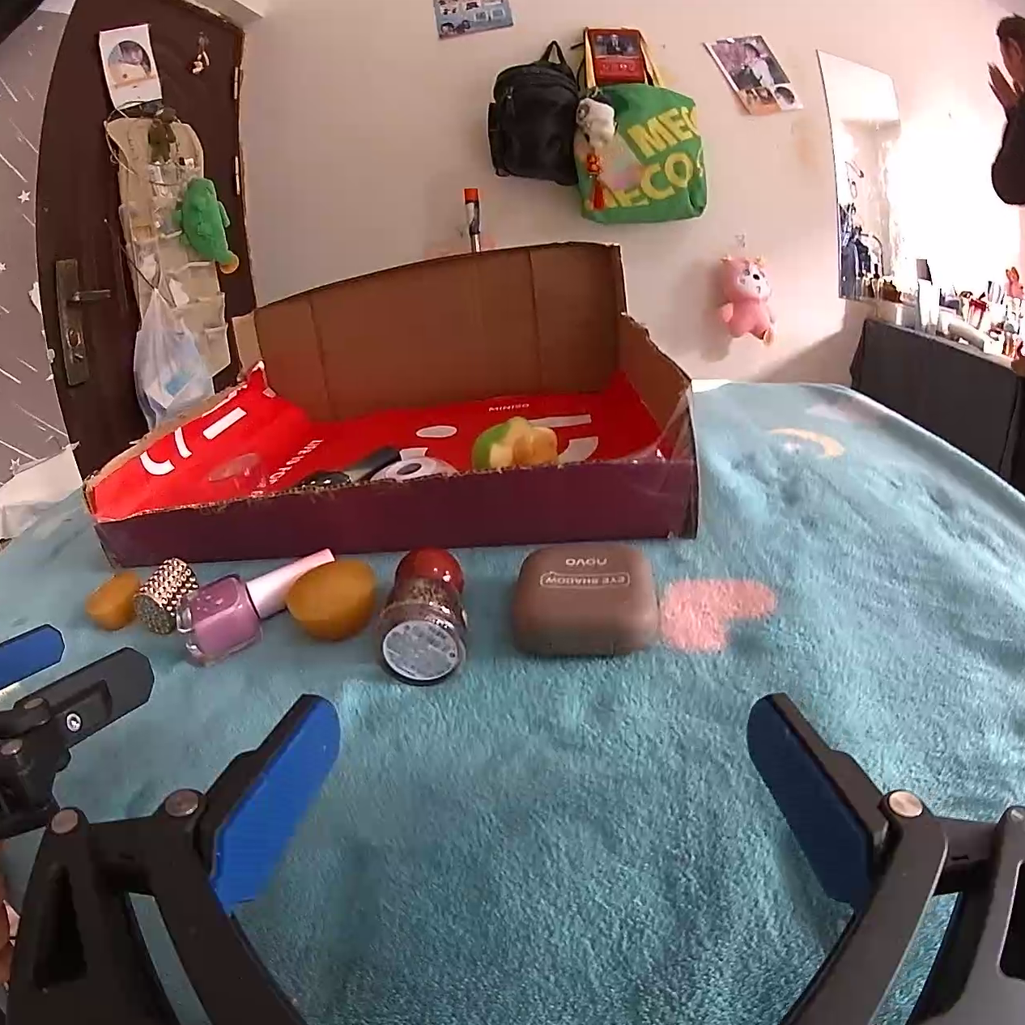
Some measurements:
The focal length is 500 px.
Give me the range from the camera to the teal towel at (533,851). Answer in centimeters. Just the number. 10.4
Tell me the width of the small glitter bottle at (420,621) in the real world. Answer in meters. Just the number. 0.028
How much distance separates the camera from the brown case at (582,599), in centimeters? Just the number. 16.1
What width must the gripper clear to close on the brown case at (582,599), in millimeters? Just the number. 48
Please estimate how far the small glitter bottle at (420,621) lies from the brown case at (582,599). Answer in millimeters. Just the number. 52
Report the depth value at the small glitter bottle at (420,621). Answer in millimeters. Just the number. 148
